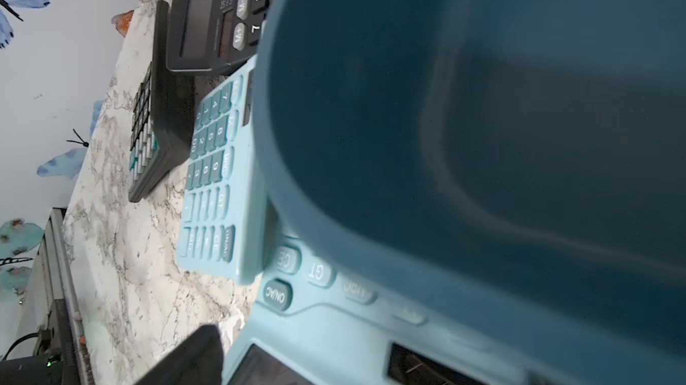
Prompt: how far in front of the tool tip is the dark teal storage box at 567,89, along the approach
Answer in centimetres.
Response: 4.6 cm

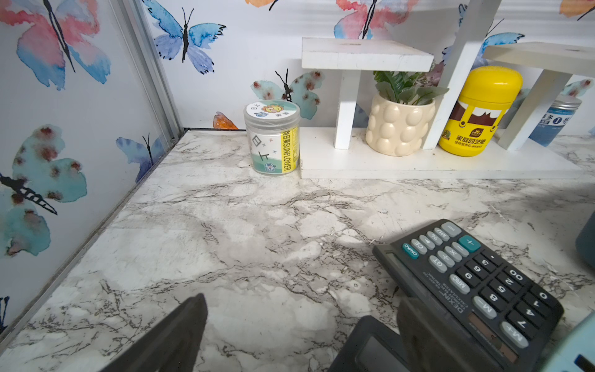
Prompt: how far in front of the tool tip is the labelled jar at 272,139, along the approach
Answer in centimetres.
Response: 23.1 cm

